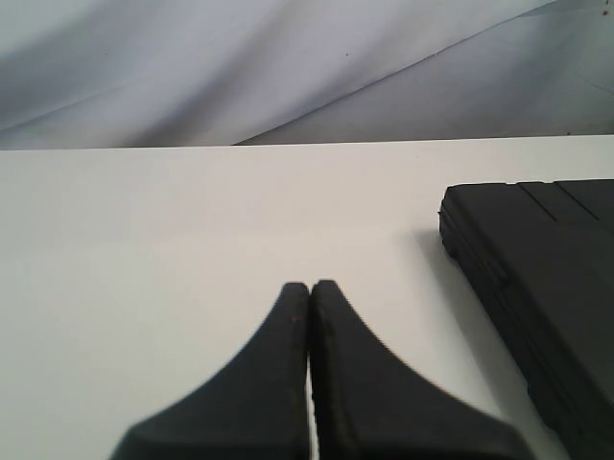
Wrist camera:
Estimate how far from the lens the point at (586,369) is.

Approximately 26.9 centimetres

distance camera the black carrying case seen at (542,278)

Approximately 33.8 centimetres

Please tell me the depth of the point at (216,348) as seen from the camera.

Approximately 36.1 centimetres

depth of the point at (103,385)

Approximately 33.2 centimetres

Camera-to-point at (417,342) range?

Approximately 36.6 centimetres

Which has more distance from the camera: the point at (554,399) or the point at (474,213)?

The point at (474,213)

What's the z-distance of the point at (428,49) from the camera?

Approximately 93.1 centimetres

Could you tell me how far apart the point at (474,213) and the black carrying case seen at (542,278) really are?

Approximately 9.3 centimetres

